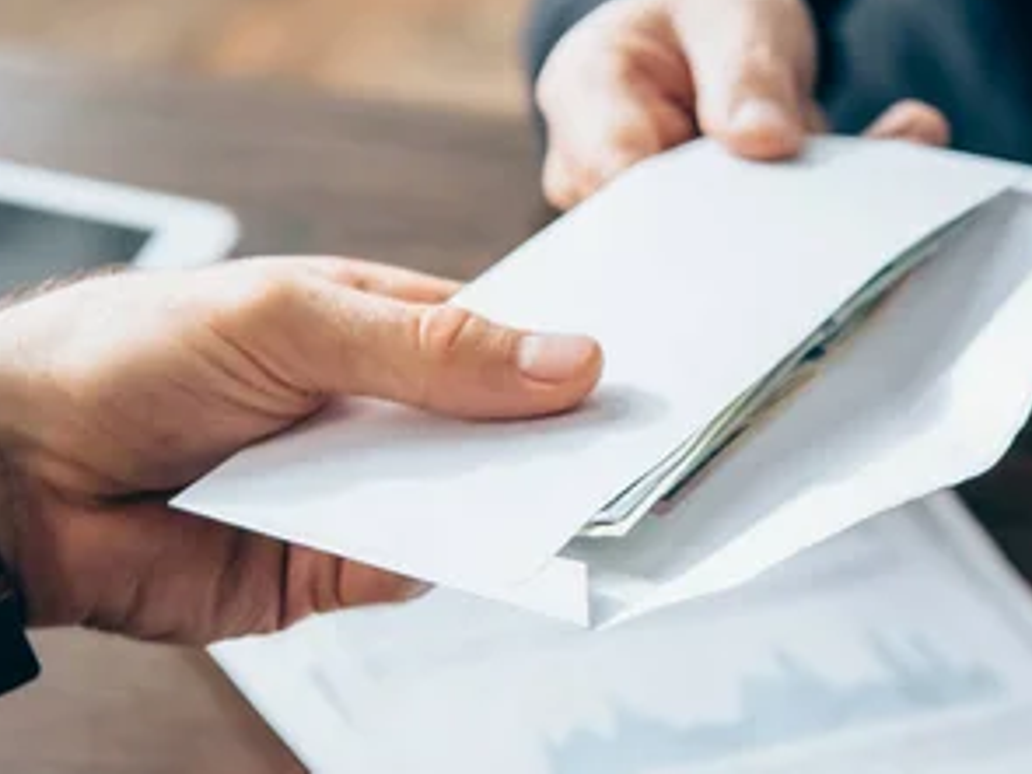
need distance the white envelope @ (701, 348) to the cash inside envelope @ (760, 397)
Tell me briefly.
The distance separating the white envelope @ (701, 348) and the cash inside envelope @ (760, 397) is roughly 1.7 centimeters.
